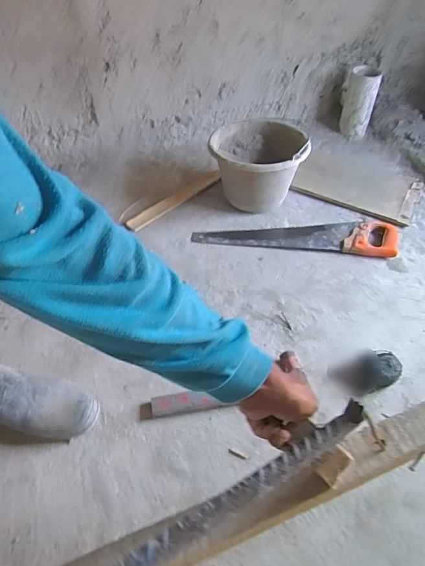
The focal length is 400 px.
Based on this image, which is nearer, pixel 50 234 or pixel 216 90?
pixel 50 234

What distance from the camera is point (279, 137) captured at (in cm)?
101.3

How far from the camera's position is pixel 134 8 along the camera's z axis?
908 millimetres

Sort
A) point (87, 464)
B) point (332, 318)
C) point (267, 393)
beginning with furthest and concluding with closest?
point (332, 318), point (87, 464), point (267, 393)

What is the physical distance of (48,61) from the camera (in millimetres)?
923

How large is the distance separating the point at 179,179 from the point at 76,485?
814 millimetres

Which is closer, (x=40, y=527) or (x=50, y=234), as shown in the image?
(x=50, y=234)

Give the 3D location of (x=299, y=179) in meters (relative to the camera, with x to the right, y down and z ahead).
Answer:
(0.246, -0.294, 1.125)

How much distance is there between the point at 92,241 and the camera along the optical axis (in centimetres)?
25.5

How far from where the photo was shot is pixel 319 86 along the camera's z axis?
1.230 m

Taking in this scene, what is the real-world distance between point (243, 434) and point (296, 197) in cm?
65.5

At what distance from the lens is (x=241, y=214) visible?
1.025 m

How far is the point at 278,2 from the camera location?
102.2 centimetres

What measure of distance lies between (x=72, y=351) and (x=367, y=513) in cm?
58.0

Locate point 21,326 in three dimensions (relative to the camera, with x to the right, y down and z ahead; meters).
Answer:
(-0.382, 0.087, 0.796)

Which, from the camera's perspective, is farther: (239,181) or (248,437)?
(239,181)

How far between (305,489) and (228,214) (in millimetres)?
709

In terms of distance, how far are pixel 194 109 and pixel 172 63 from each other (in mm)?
137

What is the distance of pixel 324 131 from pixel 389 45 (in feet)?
0.934

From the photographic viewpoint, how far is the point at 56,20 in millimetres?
871

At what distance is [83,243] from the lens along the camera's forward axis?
0.815ft

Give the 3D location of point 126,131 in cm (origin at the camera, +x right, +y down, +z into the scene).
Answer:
(-24.0, -42.2, 110.6)

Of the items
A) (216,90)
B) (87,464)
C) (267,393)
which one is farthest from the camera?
(216,90)
